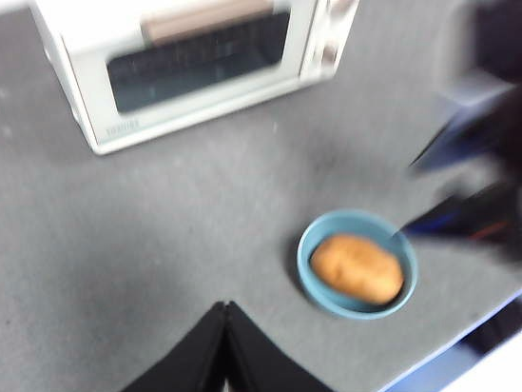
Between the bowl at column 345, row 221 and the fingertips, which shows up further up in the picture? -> the bowl at column 345, row 221
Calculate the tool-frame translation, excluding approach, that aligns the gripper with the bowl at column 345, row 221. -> 13.4 cm to the right, 9.0 cm down
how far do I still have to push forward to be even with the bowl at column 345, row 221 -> 35.0 cm
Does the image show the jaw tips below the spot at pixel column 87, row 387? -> no
